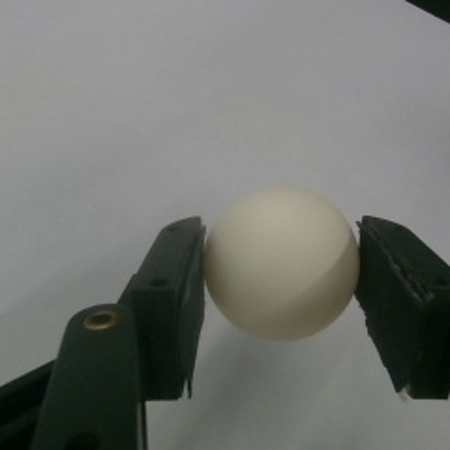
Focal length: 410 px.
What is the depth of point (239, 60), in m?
0.257
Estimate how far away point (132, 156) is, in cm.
19.3
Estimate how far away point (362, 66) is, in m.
0.283
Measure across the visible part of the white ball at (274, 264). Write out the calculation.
True size ≈ 3.5 cm
Opposite edges: (205, 264), (359, 264)
Size in pixels = 359 − 205 = 154 px
